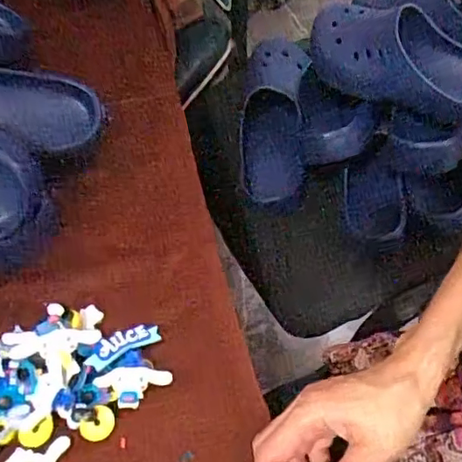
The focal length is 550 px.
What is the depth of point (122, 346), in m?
0.450
